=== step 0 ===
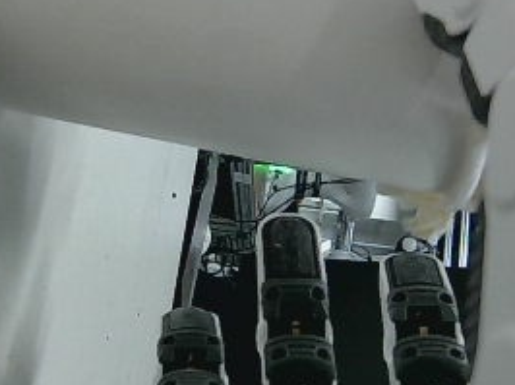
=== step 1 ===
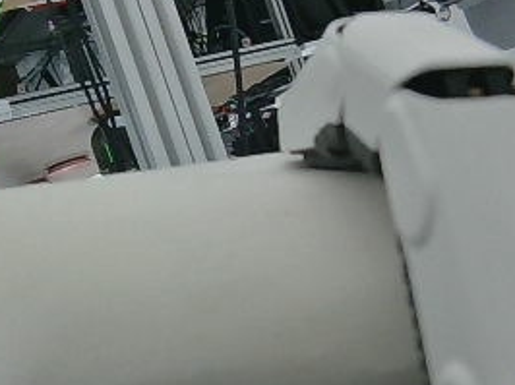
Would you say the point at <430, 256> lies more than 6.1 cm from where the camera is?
yep
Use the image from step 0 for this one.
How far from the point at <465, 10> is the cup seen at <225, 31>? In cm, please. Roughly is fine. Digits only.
6
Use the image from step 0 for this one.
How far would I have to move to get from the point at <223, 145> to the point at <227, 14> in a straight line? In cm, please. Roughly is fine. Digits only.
3
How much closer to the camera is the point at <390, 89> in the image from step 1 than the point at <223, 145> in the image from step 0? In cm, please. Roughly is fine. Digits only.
8
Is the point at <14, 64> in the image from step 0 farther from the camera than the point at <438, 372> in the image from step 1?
yep
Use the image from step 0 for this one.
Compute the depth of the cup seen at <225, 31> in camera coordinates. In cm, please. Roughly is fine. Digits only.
17
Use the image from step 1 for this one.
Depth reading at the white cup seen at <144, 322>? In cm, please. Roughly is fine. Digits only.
12
